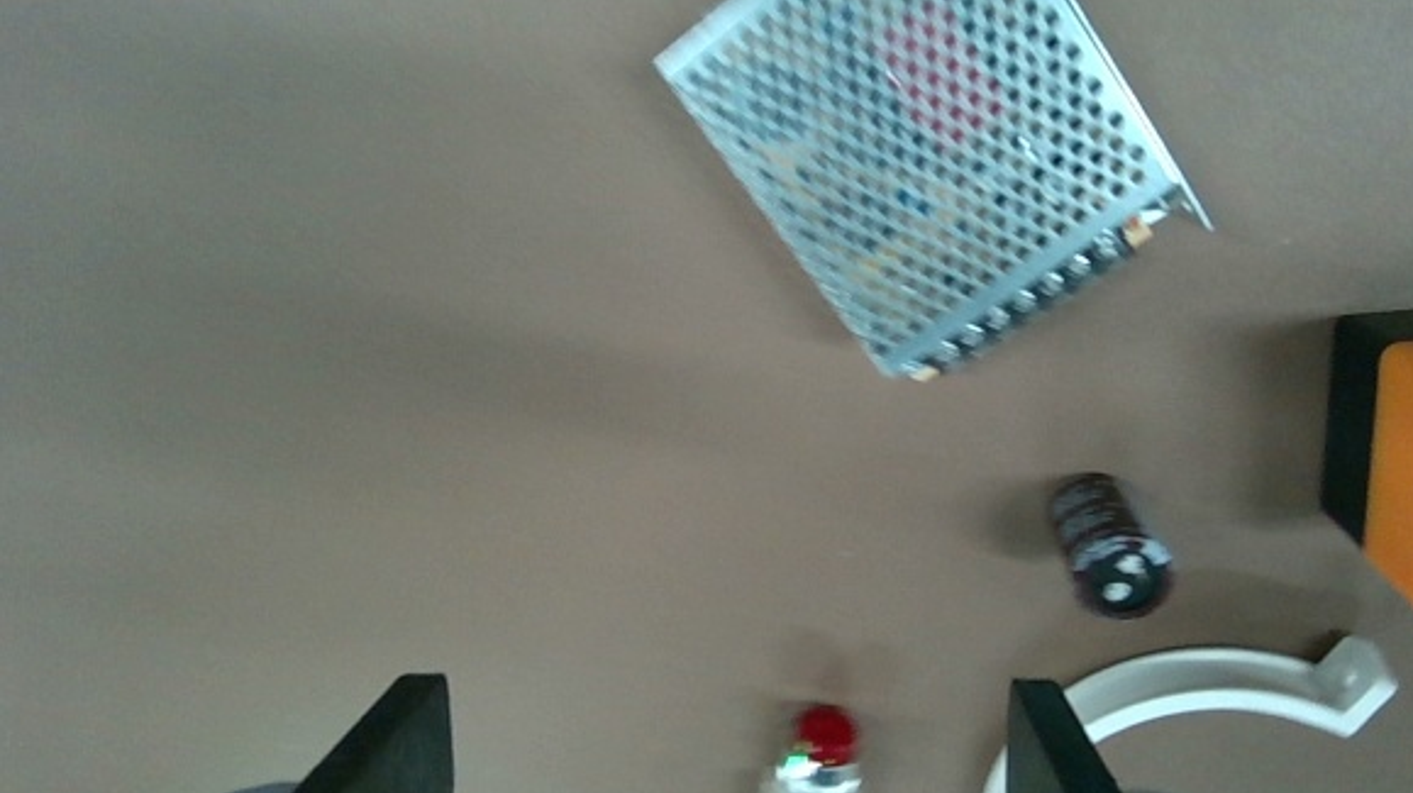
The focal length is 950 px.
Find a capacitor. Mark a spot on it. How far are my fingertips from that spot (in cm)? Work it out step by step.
Where the fingertips would meet: pixel (729, 731), depth: about 16.4 cm
Capacitor: pixel (1118, 564), depth: about 27.9 cm
Forward = object depth - fingertip depth = 27.9 - 16.4 = 11.5 cm
Right of the fingertips: about 10.8 cm
Down from the fingertips: about -0.6 cm
Straight-line distance = sqrt(forward^2 + right^2 + down^2) = sqrt(11.5^2 + 10.8^2 + (-0.6)^2) = 15.8 cm
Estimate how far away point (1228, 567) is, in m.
0.328
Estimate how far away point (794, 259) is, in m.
0.306
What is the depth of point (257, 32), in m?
0.296
